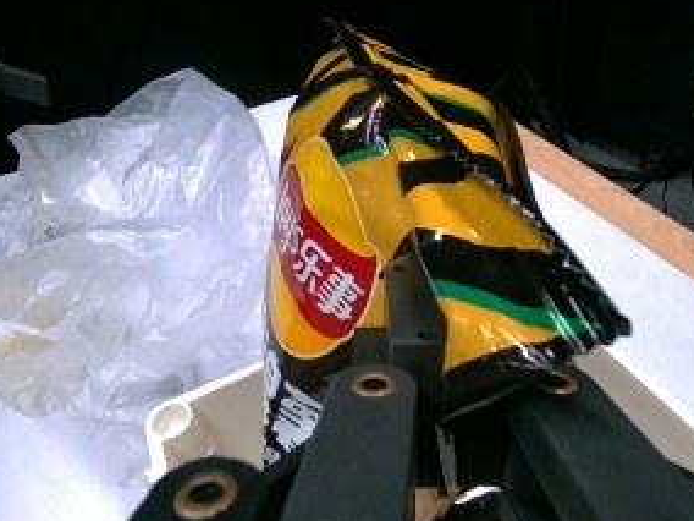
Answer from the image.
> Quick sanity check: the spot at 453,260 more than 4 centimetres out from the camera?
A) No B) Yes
B)
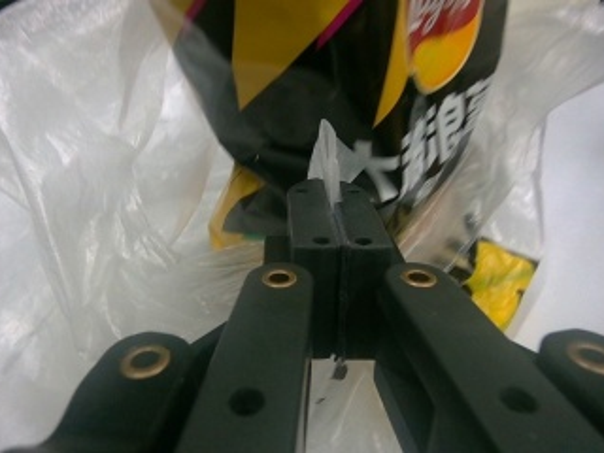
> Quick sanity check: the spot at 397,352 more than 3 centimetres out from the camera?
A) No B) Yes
B)
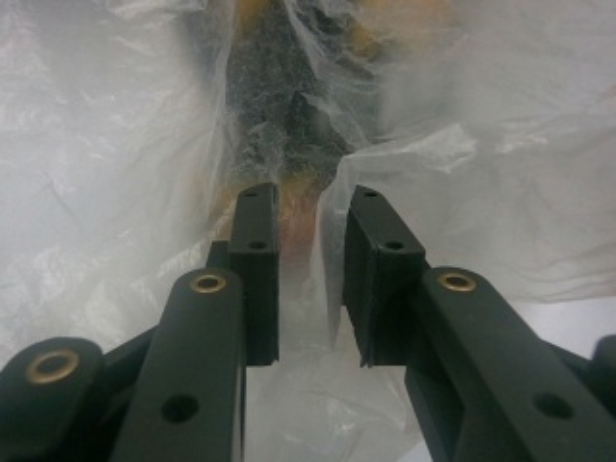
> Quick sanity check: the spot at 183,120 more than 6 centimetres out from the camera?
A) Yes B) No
A)
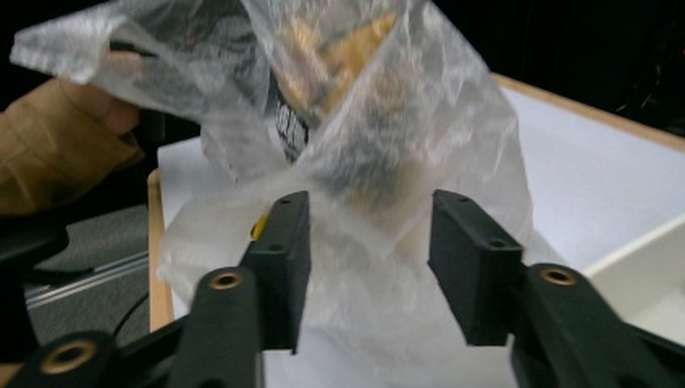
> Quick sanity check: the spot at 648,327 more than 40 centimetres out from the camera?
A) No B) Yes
A)
